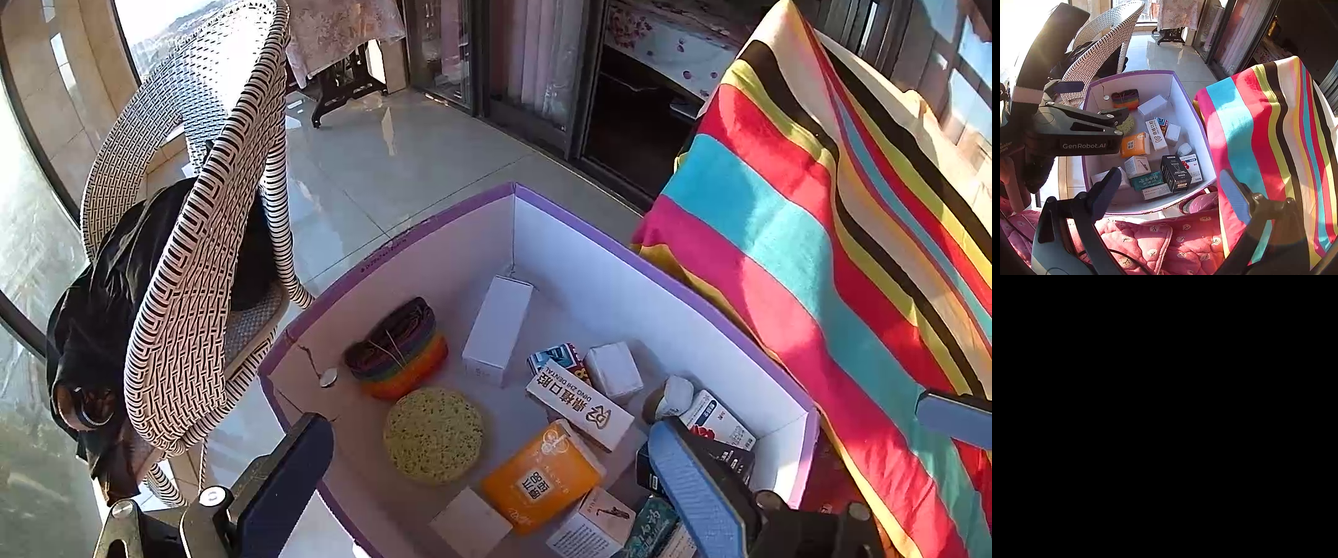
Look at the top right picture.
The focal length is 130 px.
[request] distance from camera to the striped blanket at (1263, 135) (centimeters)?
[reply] The camera is 21.9cm from the striped blanket at (1263, 135).
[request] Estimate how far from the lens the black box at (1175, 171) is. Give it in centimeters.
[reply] It's roughly 24.9cm from the lens.
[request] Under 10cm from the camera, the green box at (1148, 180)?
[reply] no
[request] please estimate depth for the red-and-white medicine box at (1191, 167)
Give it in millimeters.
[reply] Depth: 287mm.
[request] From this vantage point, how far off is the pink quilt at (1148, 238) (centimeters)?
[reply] The pink quilt at (1148, 238) sits about 16.0cm away.
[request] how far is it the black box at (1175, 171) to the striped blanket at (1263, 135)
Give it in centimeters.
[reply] About 19.9cm apart.
